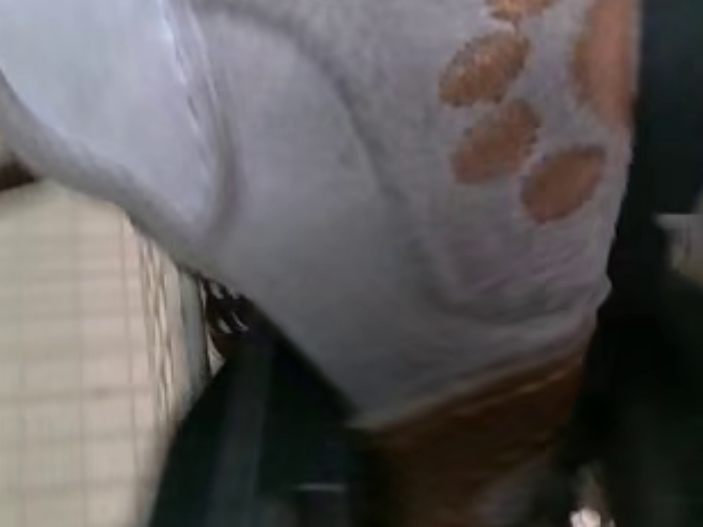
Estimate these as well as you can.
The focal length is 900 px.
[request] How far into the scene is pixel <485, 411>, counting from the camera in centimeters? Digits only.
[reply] 7.1
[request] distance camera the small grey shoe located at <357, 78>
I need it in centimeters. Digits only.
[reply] 5.7
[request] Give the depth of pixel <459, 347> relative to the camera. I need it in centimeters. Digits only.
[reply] 6.6
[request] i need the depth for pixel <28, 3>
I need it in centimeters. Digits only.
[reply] 6.4
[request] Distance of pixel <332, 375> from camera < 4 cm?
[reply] No.
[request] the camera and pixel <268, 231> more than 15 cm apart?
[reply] No.
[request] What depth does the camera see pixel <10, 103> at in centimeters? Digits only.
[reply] 6.5
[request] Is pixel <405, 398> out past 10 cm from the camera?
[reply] No.
